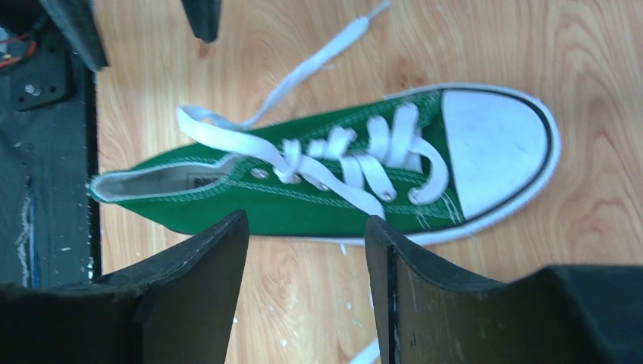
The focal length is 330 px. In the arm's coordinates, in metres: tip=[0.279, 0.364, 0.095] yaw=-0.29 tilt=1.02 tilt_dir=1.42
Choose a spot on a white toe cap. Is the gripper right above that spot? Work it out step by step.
White toe cap: pixel (493, 151)
Spot straight below the gripper: (325, 220)
Gap right in the picture: about 0.090 m
Gap up in the picture: about 0.034 m
Picture right, in the arm's axes = (cos(yaw), sin(yaw)) = (cos(-0.29), sin(-0.29)) = (0.958, -0.286)
Picture up, in the arm's axes = (-sin(yaw), cos(yaw)) = (0.286, 0.958)
Move = gap right * picture right + gap up * picture up = 0.090 * (0.958, -0.286) + 0.034 * (0.286, 0.958) = (0.096, 0.007) m
Goal = tip + move = (0.279, 0.364) + (0.096, 0.007) = (0.375, 0.371) m
Length of the move = sqrt(0.096^2 + 0.007^2) = 0.096 m
Lined up (within 0.02 m)? 0.096 >= 0.02, so no
